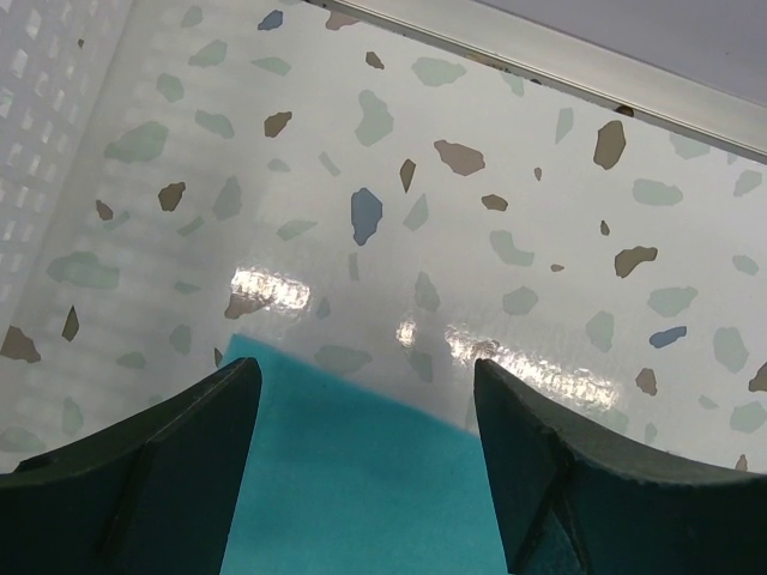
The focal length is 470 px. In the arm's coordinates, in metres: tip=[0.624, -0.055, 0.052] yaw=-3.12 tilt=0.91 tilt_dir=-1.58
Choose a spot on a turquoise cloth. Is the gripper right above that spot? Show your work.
Turquoise cloth: pixel (361, 485)
Where the gripper would land: (365, 360)
Error right in the image ≈ -0.002 m
Error up in the image ≈ -0.047 m
Image right, in the arm's axes = (cos(yaw), sin(yaw)) = (cos(-3.12), sin(-3.12)) = (-1.000, -0.022)
Image up, in the arm's axes = (-sin(yaw), cos(yaw)) = (0.022, -1.000)
Move = error right * image right + error up * image up = -0.002 * (-1.000, -0.022) + (-0.047) * (0.022, -1.000) = (0.001, 0.047) m
Target = tip + move = (0.624, -0.055) + (0.001, 0.047) = (0.625, -0.008) m
Distance to move = sqrt(0.001^2 + 0.047^2) = 0.047 m
Lined up (within 0.02 m)? 0.047 >= 0.02, so no
